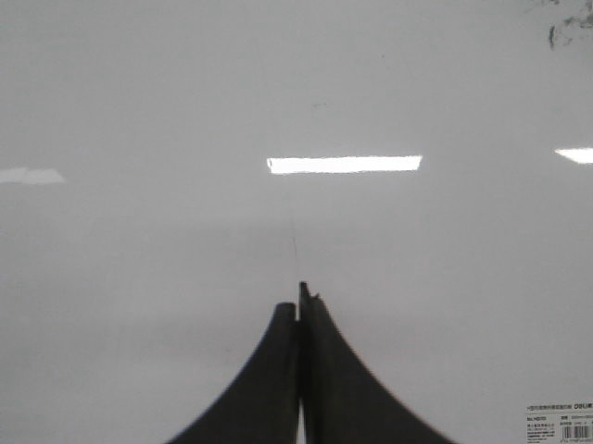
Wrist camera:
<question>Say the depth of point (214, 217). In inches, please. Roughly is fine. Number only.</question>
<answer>12</answer>
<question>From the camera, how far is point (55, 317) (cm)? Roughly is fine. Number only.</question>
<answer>32</answer>
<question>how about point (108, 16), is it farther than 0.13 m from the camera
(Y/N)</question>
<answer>Y</answer>
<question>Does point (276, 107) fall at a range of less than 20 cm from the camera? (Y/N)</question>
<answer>N</answer>
